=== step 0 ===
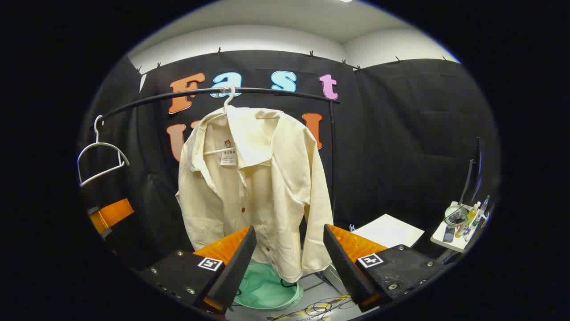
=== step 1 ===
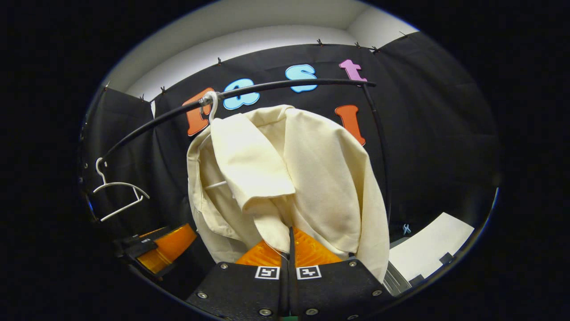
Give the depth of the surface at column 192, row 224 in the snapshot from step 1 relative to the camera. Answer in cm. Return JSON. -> {"estimate_cm": 79.6}
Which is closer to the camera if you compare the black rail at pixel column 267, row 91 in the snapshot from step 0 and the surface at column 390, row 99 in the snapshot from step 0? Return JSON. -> {"estimate": "black rail at pixel column 267, row 91 in the snapshot from step 0"}
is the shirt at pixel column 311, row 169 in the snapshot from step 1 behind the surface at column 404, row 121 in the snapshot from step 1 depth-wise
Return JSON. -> {"estimate": false}
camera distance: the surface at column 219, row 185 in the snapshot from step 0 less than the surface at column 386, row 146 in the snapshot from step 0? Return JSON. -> {"estimate": true}
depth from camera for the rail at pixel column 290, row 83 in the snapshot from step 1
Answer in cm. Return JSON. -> {"estimate_cm": 26.0}
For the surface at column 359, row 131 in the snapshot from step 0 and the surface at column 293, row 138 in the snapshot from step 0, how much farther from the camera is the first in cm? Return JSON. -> {"estimate_cm": 85.8}
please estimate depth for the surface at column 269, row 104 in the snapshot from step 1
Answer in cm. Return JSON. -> {"estimate_cm": 74.1}
